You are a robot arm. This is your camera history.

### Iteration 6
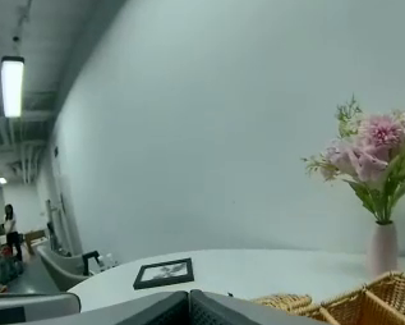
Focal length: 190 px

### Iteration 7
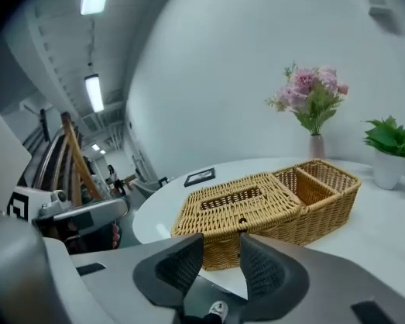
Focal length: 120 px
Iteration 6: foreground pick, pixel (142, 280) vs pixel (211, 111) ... pixel (142, 280)
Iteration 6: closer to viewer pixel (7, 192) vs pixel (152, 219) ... pixel (152, 219)
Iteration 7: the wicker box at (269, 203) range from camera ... 0.139 m
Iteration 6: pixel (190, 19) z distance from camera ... 0.752 m
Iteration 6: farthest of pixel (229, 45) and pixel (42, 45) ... pixel (42, 45)
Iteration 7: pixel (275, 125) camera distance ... 0.478 m
